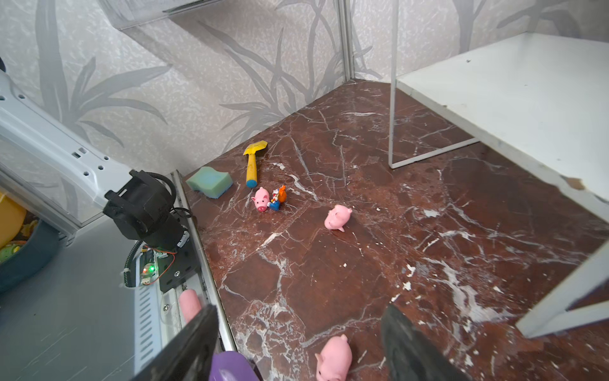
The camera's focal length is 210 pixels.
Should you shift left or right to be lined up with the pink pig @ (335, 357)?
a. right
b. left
a. right
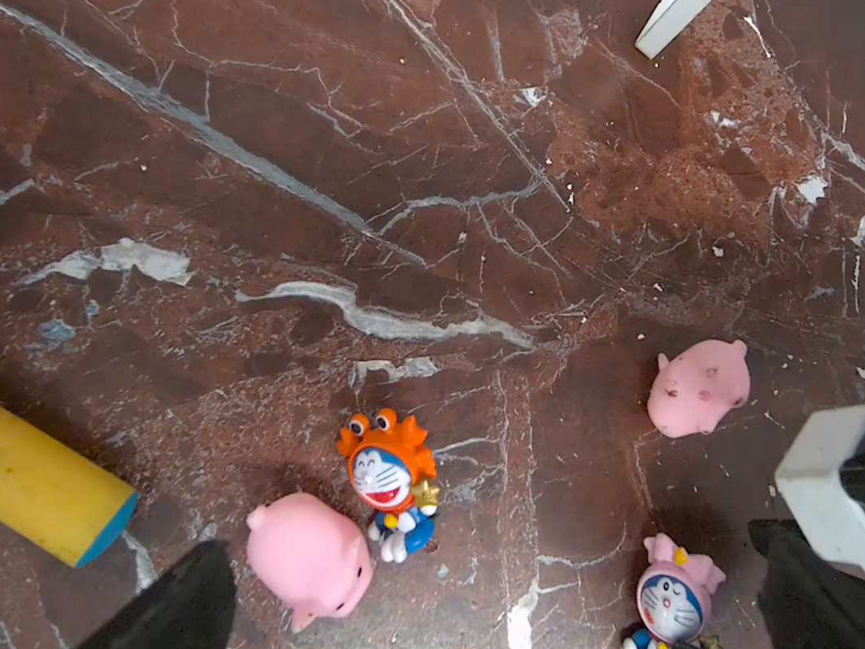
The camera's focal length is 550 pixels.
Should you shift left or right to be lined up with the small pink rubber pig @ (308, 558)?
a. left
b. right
a. left
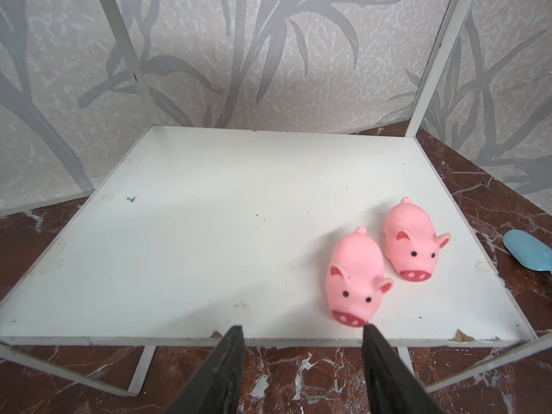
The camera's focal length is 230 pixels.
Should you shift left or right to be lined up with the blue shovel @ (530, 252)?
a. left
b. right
b. right
